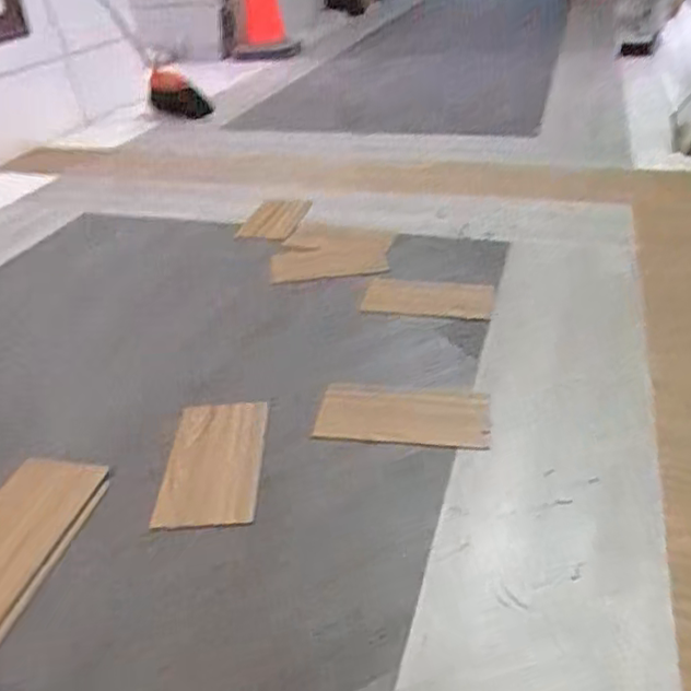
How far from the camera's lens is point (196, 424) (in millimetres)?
1167

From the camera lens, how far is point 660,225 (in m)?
1.89

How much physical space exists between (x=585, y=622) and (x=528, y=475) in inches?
9.92

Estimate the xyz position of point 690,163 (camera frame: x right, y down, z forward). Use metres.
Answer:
(1.102, -0.581, 2.206)

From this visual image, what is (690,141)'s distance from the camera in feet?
7.32

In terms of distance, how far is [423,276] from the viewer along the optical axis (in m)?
1.61

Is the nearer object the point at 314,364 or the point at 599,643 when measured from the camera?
the point at 599,643

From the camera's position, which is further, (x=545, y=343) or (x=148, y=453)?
(x=545, y=343)

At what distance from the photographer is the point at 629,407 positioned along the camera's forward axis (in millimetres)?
1151

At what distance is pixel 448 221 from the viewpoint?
191.3cm

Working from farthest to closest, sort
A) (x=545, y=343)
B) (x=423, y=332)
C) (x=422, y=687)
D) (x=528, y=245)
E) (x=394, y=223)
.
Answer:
(x=394, y=223) > (x=528, y=245) > (x=423, y=332) > (x=545, y=343) > (x=422, y=687)

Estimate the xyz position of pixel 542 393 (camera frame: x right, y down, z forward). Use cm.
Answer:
(33.8, 8.1, 118.1)

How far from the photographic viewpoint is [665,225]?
187.7 centimetres

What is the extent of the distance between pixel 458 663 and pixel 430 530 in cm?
18.1

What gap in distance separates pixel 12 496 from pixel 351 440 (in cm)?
53.6

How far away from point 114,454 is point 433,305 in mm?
721

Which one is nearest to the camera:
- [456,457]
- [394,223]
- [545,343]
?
[456,457]

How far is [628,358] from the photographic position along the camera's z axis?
3.973ft

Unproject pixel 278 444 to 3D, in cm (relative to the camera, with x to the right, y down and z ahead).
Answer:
(-11.1, 16.3, 113.6)

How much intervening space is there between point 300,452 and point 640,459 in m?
0.53

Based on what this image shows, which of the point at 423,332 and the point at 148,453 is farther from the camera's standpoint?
the point at 423,332

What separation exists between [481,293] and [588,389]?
0.42 meters

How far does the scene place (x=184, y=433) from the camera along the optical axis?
1145 millimetres
